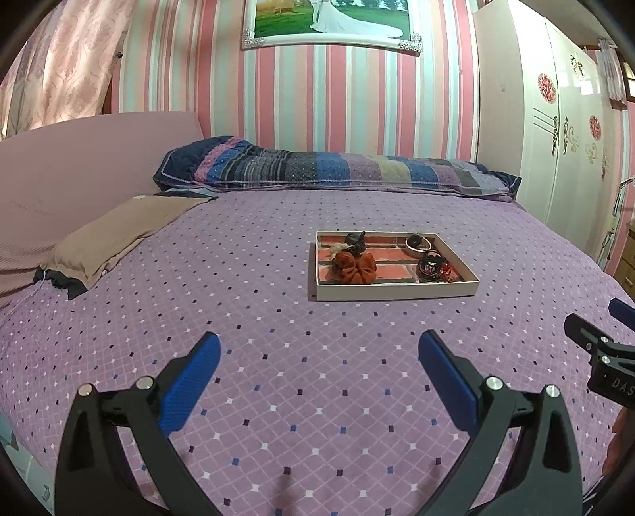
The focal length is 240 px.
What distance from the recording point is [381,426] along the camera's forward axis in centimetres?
21.9

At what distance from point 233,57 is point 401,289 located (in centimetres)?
204.1

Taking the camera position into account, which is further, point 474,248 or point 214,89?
point 214,89

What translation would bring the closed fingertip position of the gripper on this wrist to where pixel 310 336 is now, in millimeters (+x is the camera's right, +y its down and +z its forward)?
(-11, 77, 219)

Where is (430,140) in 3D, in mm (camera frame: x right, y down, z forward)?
(882, -941, 1607)

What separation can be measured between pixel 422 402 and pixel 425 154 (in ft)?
6.191

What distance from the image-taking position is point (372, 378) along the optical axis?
11.09 inches

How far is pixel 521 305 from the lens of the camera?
386mm

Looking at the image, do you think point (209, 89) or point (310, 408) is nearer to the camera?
point (310, 408)

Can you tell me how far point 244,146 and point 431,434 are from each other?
1778 mm

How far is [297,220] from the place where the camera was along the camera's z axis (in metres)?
0.797

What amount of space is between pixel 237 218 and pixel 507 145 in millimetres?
1745

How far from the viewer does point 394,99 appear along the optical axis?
1.476 m

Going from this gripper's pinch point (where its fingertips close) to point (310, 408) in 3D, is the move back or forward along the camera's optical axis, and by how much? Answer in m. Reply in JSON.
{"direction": "forward", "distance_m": 0.114}

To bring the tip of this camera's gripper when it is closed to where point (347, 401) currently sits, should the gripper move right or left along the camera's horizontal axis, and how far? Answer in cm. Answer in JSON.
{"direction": "right", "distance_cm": 3.5}

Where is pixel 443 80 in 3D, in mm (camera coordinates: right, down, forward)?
(981, -1407, 1340)

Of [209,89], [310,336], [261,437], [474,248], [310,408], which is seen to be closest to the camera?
[261,437]

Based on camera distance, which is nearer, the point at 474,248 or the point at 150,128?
the point at 474,248

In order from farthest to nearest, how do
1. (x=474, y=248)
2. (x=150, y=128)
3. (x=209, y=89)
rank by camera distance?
(x=209, y=89), (x=150, y=128), (x=474, y=248)

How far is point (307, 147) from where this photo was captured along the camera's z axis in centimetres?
170.8

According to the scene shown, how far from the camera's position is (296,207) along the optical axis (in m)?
0.928

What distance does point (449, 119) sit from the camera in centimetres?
149.8

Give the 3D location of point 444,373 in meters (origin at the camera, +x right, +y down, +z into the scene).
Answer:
(0.050, 0.045, 0.080)

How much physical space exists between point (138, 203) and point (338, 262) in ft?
3.083

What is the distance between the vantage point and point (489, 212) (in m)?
0.949

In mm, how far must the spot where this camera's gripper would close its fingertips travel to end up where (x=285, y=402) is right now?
182

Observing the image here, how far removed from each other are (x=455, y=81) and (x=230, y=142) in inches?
71.87
